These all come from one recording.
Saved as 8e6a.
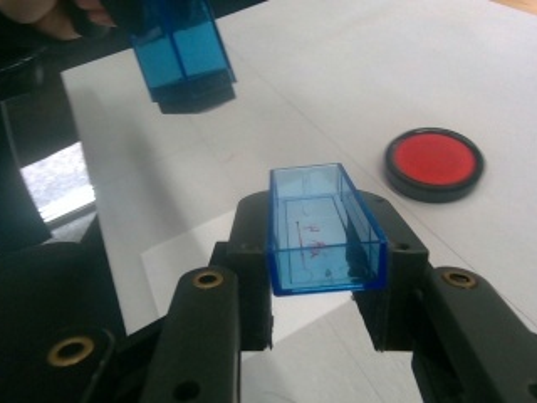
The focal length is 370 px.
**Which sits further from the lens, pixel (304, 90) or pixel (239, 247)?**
pixel (304, 90)

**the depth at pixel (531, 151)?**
10.5 inches

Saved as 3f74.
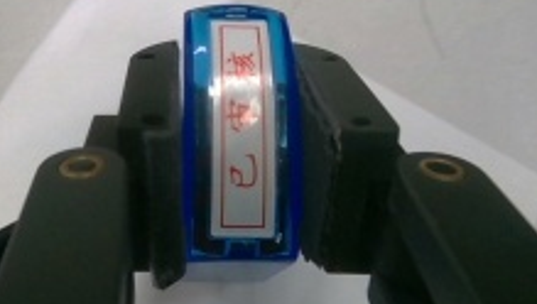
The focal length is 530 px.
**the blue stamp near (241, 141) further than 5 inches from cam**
no

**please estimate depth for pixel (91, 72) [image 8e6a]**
18.2 inches

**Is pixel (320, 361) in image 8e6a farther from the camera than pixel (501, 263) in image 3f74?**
yes

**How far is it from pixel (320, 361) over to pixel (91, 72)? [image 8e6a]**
17.4 inches

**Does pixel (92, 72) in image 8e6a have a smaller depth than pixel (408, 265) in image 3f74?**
no

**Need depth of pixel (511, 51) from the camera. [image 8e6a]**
14.0 inches

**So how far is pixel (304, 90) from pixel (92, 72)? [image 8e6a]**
10.9 inches

